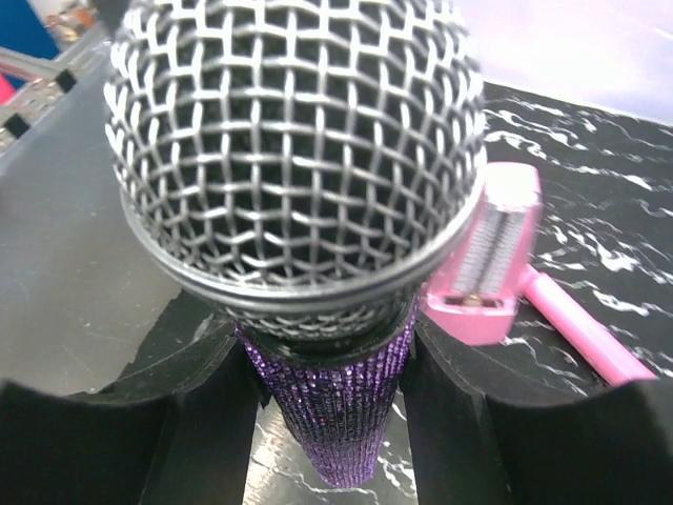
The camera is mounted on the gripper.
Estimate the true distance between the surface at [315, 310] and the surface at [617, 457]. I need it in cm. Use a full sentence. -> The 3D distance between the surface at [315, 310] and the surface at [617, 457] comes to 4.0 centimetres.
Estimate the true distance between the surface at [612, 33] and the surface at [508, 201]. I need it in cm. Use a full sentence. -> The 3D distance between the surface at [612, 33] and the surface at [508, 201] comes to 42.6 centimetres.
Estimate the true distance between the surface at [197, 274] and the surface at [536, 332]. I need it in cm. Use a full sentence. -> The 3D distance between the surface at [197, 274] and the surface at [536, 332] comes to 43.9 centimetres.
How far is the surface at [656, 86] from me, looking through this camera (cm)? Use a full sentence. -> In this image, the depth of the surface at [656, 86] is roughly 54.9 centimetres.
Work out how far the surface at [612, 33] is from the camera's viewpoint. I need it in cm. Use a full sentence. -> The depth of the surface at [612, 33] is 52.4 centimetres.
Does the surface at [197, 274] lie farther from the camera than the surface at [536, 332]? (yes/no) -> No.
